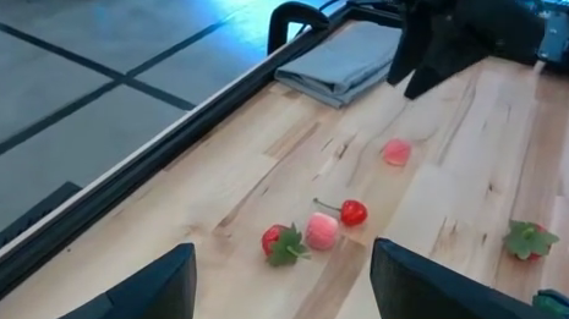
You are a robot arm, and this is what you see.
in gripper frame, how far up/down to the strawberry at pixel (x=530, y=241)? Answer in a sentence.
The up/down offset of the strawberry at pixel (x=530, y=241) from the tool axis, in the end effector's frame, is 9.9 cm down.
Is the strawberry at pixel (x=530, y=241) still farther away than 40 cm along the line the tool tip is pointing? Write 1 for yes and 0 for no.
0
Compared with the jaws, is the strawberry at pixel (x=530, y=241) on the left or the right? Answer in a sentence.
To line up with the strawberry at pixel (x=530, y=241), the gripper must shift right.
